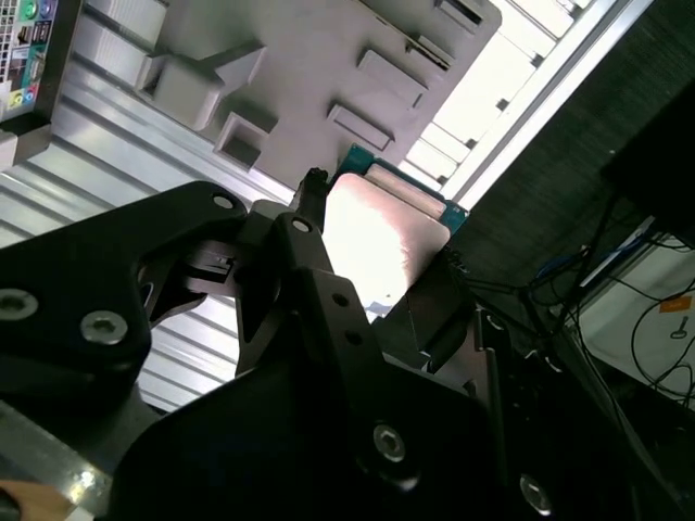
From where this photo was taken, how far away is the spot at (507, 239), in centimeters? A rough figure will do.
134 centimeters.
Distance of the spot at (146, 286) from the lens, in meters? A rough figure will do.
0.08 meters.
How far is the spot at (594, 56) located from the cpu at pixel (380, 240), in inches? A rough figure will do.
12 inches.
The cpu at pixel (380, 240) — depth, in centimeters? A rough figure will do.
14 centimeters.
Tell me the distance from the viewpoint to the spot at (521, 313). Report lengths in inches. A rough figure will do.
54 inches.
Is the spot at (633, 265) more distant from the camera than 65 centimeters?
Yes.
